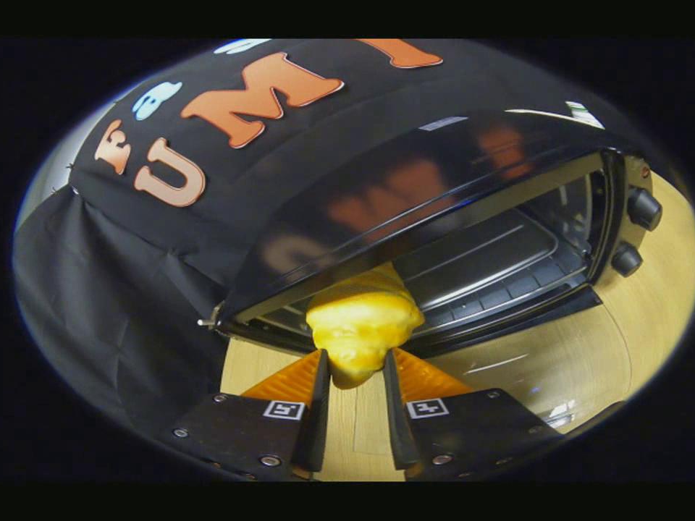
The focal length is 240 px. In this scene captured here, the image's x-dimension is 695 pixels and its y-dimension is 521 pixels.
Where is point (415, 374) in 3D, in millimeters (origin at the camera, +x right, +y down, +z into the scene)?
(34, 64, 100)

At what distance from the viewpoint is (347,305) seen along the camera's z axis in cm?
14.2

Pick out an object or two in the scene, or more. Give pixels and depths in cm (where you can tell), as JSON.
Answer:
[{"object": "food", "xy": [361, 329], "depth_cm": 13.5}, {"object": "table", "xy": [618, 340]}]

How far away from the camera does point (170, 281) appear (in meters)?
0.82

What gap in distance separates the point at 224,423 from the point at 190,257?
3.357 ft

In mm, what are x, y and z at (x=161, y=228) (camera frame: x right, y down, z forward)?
(-735, -156, 711)

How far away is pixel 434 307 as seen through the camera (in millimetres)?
262

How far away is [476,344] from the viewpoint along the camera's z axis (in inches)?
8.48

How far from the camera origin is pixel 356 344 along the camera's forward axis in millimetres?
131

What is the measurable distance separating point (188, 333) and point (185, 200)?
644 millimetres

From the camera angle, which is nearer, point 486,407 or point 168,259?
point 486,407

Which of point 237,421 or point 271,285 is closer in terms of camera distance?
point 237,421

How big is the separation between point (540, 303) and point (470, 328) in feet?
0.28

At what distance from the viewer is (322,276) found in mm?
141

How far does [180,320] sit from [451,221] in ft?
3.60

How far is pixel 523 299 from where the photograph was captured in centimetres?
19.5

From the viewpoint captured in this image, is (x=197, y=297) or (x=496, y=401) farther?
(x=197, y=297)

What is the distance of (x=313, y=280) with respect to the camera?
144 mm
